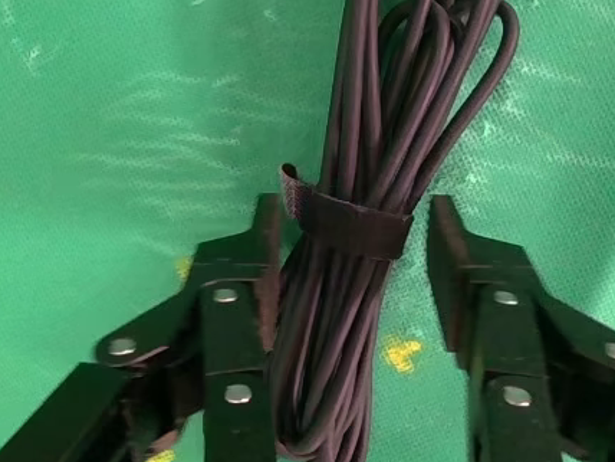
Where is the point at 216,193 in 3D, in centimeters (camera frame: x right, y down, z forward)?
(-2.5, -1.0, 17.0)

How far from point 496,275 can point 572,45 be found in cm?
7.0

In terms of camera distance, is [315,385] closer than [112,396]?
No

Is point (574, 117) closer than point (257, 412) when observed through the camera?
No

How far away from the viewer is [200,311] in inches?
4.69

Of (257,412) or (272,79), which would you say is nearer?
(257,412)

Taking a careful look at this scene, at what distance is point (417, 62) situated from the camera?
0.462 ft

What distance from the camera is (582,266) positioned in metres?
0.17

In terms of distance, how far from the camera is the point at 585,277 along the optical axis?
171 mm

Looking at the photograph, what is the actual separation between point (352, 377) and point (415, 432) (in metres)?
0.04

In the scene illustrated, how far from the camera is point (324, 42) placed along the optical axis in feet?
0.52

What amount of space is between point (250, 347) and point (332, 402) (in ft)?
0.21

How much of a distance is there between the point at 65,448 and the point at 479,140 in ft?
0.40

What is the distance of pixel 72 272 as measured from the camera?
17.8cm

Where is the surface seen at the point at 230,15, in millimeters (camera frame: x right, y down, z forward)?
(-19, -55, 157)

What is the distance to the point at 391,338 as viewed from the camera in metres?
0.18

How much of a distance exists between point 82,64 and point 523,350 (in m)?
0.13

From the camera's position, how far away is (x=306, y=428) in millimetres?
165

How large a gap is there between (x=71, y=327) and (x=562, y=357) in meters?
0.14

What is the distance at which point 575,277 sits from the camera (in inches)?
6.75

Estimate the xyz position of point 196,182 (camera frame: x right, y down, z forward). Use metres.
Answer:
(-0.030, -0.013, 0.169)
